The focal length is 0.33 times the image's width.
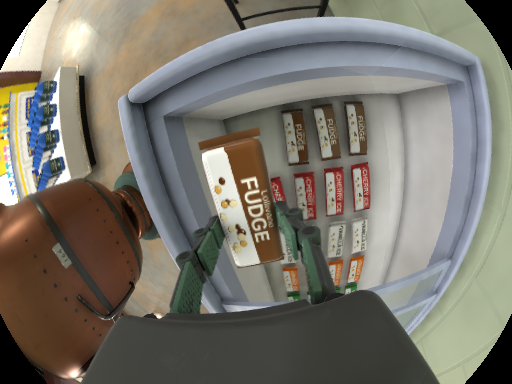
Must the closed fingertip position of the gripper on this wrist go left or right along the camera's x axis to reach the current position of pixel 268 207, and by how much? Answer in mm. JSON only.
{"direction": "right", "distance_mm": 19}

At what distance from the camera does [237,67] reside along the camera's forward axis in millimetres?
180

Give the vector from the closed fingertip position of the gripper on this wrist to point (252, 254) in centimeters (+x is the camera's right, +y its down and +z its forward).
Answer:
(0.3, 3.5, 1.4)

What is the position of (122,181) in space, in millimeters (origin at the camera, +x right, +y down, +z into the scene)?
(-505, -40, 508)

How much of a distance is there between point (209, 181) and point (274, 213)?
0.071 metres

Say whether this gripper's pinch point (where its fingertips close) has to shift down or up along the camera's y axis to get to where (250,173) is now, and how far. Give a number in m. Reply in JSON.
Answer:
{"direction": "up", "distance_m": 0.051}

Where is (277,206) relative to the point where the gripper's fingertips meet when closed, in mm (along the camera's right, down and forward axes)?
(28, -20, 2)

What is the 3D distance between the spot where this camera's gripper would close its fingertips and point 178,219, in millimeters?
177

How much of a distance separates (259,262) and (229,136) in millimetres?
141

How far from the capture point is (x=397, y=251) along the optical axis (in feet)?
1.607

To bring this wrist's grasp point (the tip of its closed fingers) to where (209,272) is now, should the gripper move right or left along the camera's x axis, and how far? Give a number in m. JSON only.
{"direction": "left", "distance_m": 0.029}

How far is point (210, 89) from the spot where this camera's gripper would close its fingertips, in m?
0.183

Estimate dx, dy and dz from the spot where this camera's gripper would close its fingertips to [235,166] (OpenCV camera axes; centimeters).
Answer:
(-1.1, -5.7, -1.7)

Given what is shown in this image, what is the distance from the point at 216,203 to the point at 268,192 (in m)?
0.051

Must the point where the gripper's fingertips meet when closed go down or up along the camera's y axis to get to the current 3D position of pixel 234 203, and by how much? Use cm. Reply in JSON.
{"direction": "up", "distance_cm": 2.4}

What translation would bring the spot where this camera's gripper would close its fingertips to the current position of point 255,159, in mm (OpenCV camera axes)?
(6, -63, -18)

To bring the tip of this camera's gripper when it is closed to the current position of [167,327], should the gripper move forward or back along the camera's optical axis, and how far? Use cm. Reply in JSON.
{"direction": "back", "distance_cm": 13.1}

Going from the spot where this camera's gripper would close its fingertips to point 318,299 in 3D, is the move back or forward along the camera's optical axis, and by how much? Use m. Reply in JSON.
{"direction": "back", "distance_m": 0.106}

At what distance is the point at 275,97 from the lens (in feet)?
1.052

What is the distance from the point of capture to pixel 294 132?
0.424 meters
